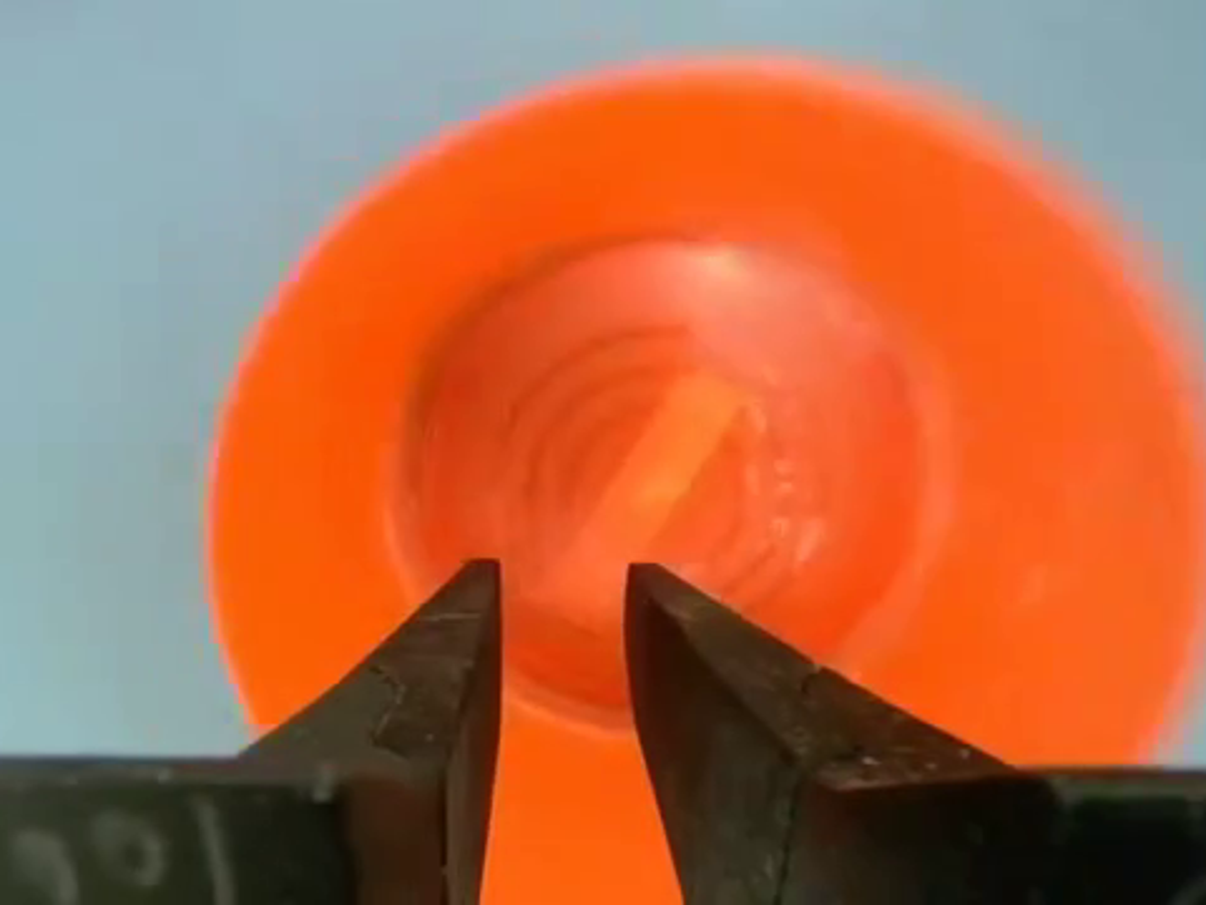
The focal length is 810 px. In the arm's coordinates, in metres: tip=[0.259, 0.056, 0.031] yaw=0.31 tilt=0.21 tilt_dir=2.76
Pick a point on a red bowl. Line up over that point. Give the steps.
Red bowl: at (732, 431)
Going straight down, the gripper lands at: (575, 533)
Offset right in the picture ≈ 0.024 m
Offset up in the picture ≈ 0.017 m
Picture right, in the arm's axes = (cos(yaw), sin(yaw)) = (cos(0.31), sin(0.31)) = (0.952, 0.305)
Picture up, in the arm's axes = (-sin(yaw), cos(yaw)) = (-0.305, 0.952)
Move = offset right × picture right + offset up × picture up = 0.024 × (0.952, 0.305) + 0.017 × (-0.305, 0.952) = (0.018, 0.024) m
Target = tip + move = (0.259, 0.056) + (0.018, 0.024) = (0.277, 0.080) m
Length of the move = √(0.018² + 0.024²) = 0.030 m
Lined up before moving (within 0.02 m)? 0.030 ≥ 0.02, so no
